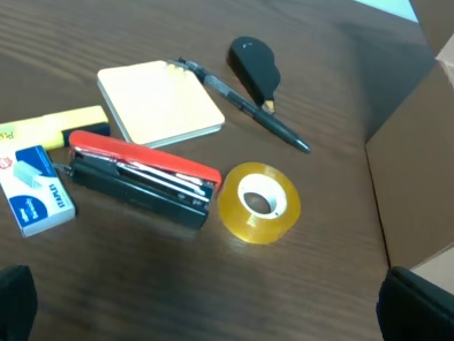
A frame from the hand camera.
(1) Does the end effector have to travel left to line up with the red-and-black stapler @ 153,180?
Solution: Yes.
(2) Approach-axis distance from fingertips to the yellow spiral-bound notebook @ 164,111, please. Answer in cm. Tell me briefly.
Solution: Estimated 20.6 cm.
(3) Work out how far left or right the tape roll @ 259,227 is from the claw. Answer in cm. Tell me briefly.
Solution: Probably 3.6 cm right.
(4) You're trying to reach the yellow spiral-bound notebook @ 164,111. Move left or right? Tell me briefly.
Solution: Left, as far as I can tell.
